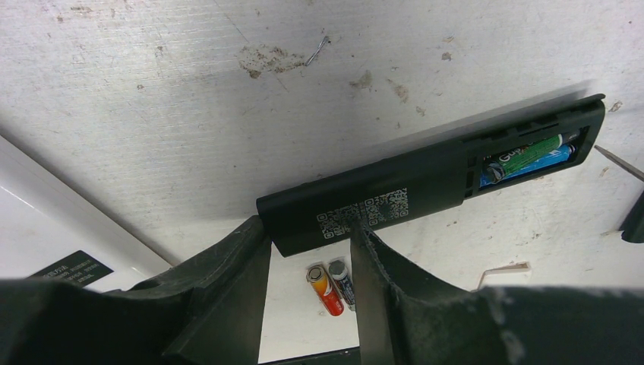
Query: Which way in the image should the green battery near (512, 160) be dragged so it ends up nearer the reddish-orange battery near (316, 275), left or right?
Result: Left
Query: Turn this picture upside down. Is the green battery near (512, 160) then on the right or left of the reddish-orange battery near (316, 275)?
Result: Left
